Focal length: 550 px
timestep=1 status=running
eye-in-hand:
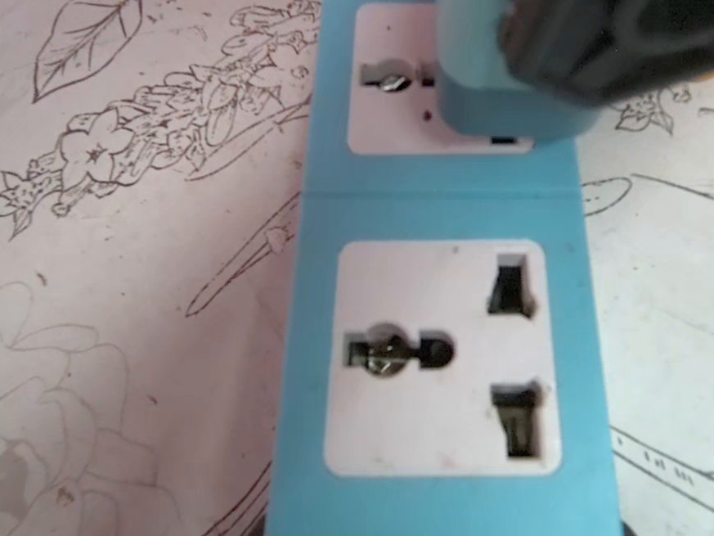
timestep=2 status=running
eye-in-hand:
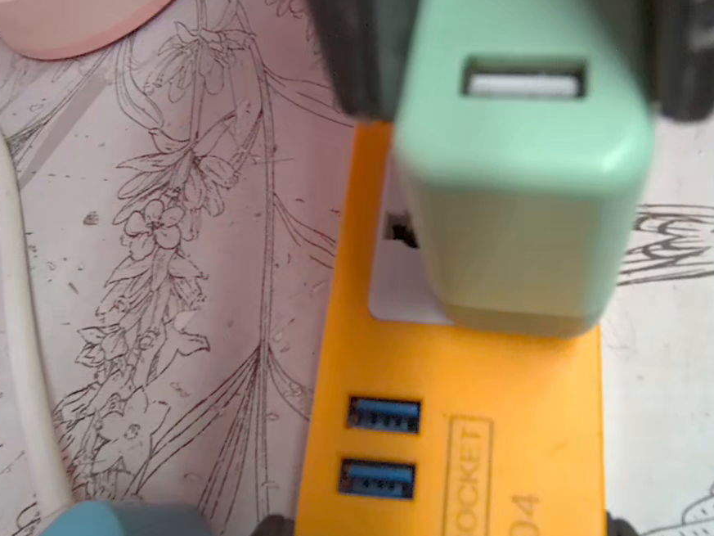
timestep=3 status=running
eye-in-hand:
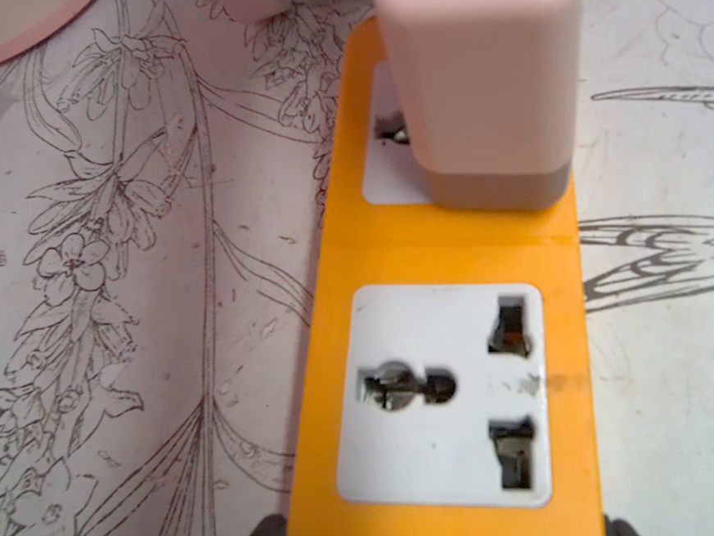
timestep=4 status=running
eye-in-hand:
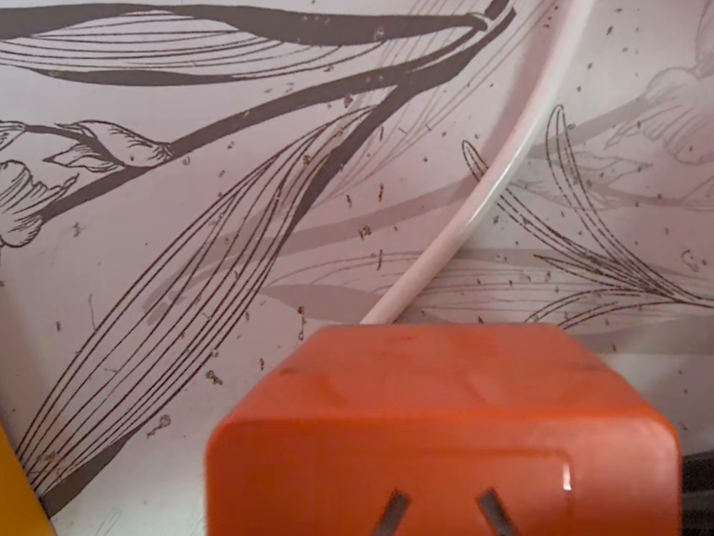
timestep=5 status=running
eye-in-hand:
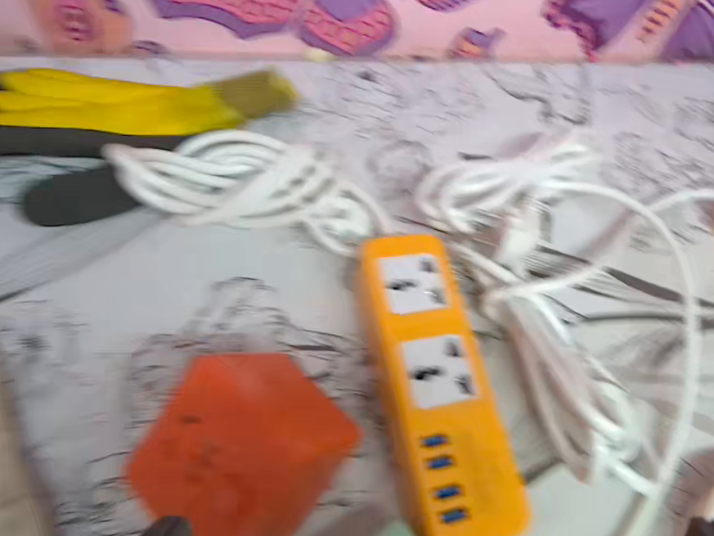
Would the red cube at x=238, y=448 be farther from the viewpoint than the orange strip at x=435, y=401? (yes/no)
no
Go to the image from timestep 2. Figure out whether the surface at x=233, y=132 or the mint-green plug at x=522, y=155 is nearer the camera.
the mint-green plug at x=522, y=155
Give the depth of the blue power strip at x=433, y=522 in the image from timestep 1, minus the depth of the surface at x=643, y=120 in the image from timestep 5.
-0.394 m
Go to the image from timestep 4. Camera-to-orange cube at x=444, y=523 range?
around 0.067 m
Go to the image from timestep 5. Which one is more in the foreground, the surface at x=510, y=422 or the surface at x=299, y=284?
the surface at x=510, y=422
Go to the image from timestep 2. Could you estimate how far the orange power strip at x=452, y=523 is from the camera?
around 0.081 m
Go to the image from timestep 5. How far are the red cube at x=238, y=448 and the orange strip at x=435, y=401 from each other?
around 0.094 m
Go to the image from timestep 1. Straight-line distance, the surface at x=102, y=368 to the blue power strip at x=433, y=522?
around 0.084 m
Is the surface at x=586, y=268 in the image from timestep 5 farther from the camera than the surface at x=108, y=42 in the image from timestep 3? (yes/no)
yes
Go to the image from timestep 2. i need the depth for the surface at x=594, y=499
around 0.077 m
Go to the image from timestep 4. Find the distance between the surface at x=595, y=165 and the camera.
around 0.156 m
